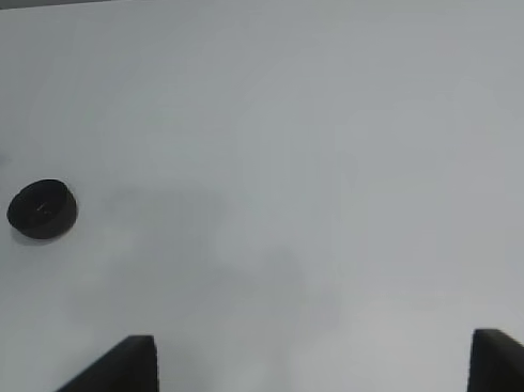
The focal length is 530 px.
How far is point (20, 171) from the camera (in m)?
0.47
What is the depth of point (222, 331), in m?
0.37
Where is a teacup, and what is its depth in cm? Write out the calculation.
Location: (42, 209)
Endpoints: (29, 184), (55, 237)
Size in the image = √((55 - 29)² + (237 - 184)²) = 59 px
True size ≈ 5.0 cm
Distance from the camera = focal length × true size / size in the image = 530 × 5.0 / 59 = 44.9 cm
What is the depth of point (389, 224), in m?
0.41
